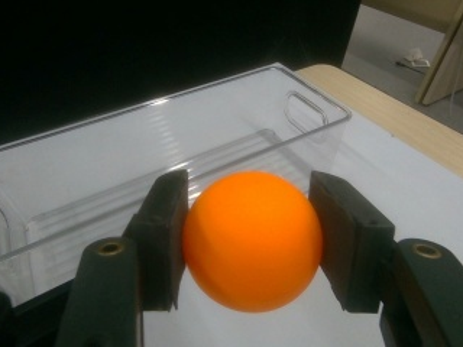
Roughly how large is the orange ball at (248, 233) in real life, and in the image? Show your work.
True span ~ 3.6 cm
Opposite edges: (221, 178), (284, 304)
Span in the image = sqrt((284 - 221)**2 + (304 - 178)**2) = 141 px
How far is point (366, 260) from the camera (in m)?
0.07
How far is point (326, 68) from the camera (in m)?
0.48
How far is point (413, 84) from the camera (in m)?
1.70
